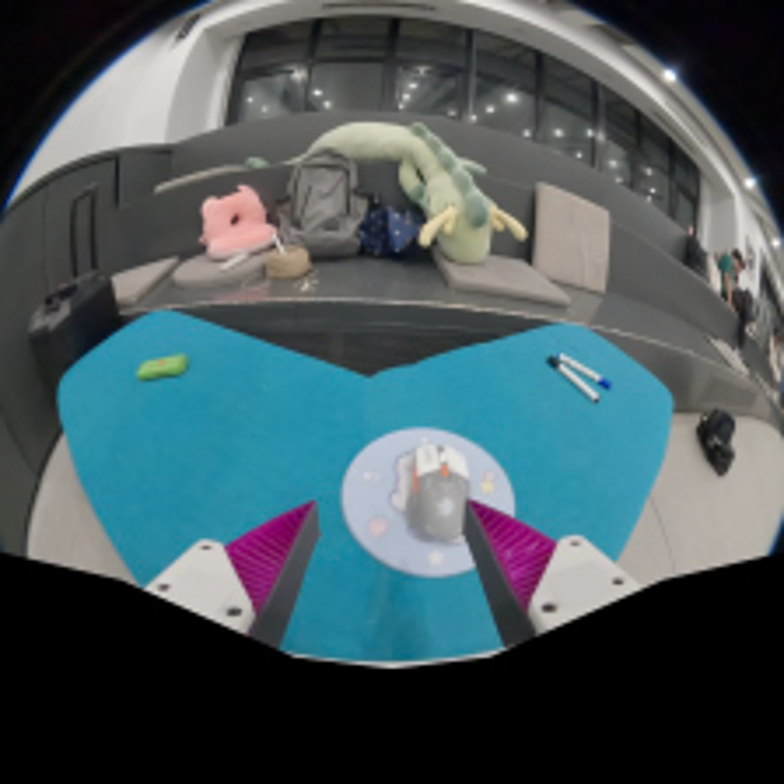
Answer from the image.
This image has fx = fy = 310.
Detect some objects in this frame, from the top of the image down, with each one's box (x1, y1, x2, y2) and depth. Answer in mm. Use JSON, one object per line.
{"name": "green dragon plush toy", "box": [308, 122, 528, 262], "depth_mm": 882}
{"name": "gray backpack", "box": [276, 150, 368, 256], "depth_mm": 945}
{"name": "gray seat cushion", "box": [532, 182, 609, 294], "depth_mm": 1103}
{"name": "pink pillow", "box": [200, 186, 276, 259], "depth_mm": 978}
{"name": "dark blue bag", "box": [360, 203, 424, 256], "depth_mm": 1034}
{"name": "gray seat cushion", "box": [434, 248, 570, 304], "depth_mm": 984}
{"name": "gray seat cushion", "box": [172, 256, 262, 287], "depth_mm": 839}
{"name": "green eraser", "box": [136, 354, 189, 382], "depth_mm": 451}
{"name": "gray computer mouse", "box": [406, 444, 469, 542], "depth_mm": 295}

